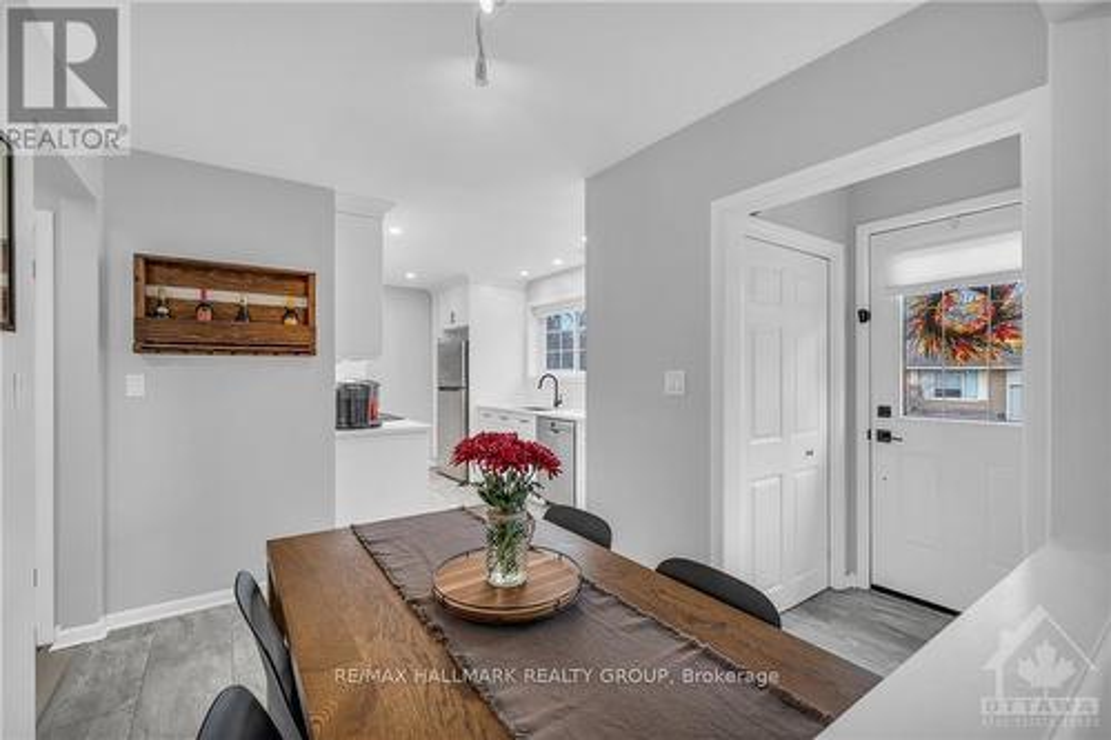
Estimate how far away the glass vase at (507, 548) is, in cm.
127.7
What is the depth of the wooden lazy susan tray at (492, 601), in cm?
124.5
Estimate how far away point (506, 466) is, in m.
1.265
